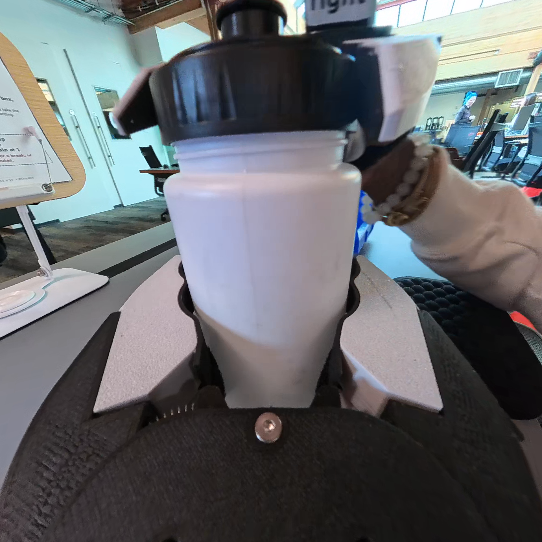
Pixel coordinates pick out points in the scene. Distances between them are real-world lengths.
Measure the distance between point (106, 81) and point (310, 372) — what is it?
5.958m

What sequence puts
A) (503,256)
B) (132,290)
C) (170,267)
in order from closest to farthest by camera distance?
(170,267), (503,256), (132,290)

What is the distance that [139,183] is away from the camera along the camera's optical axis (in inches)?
189.54

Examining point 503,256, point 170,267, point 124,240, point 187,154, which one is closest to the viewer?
point 187,154

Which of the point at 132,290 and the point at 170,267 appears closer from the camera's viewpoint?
the point at 170,267

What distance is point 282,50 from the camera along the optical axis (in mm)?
47

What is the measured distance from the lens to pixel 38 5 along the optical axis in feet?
10.304

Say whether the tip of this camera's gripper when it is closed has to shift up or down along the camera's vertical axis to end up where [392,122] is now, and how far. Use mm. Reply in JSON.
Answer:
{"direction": "up", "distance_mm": 24}

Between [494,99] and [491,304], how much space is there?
759.9 centimetres

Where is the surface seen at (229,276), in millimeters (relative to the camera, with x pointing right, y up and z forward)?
(-13, -2, 70)

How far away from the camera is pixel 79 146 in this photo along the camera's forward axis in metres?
3.808

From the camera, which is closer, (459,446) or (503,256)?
(459,446)

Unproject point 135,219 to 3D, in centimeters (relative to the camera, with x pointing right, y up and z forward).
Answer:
(-217.2, 83.0, 364.2)

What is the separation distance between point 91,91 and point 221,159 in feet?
18.724

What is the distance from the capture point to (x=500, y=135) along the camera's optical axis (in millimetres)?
3132

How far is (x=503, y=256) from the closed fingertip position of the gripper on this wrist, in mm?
185

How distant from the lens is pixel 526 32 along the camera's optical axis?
14.450ft

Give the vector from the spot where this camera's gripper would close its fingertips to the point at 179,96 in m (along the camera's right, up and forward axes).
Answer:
(-0.021, 0.032, -0.089)

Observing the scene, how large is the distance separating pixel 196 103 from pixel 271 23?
0.033 meters

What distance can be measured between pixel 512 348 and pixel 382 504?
0.855ft

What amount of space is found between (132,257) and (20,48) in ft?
16.372

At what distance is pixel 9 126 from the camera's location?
1.034ft

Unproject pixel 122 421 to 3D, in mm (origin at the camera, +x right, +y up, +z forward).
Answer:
(-35, -36, 54)

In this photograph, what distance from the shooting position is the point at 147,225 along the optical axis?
325.3 cm

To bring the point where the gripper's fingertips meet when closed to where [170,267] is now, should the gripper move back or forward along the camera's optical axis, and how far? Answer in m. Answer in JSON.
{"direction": "back", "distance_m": 0.033}

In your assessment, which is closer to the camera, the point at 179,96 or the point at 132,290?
the point at 179,96

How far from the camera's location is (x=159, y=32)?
13.637 ft
